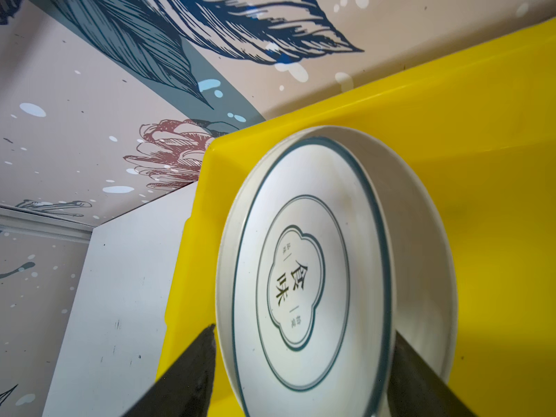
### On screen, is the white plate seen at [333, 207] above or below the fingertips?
above

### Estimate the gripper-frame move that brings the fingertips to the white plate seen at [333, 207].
right 2.1 centimeters, then up 2.7 centimeters, then forward 5.5 centimeters

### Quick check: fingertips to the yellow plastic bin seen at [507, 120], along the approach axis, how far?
10.6 centimeters

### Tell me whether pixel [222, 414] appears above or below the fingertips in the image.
below

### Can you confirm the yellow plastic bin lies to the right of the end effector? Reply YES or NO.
YES

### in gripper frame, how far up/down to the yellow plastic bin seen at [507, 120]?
up 6.3 centimeters

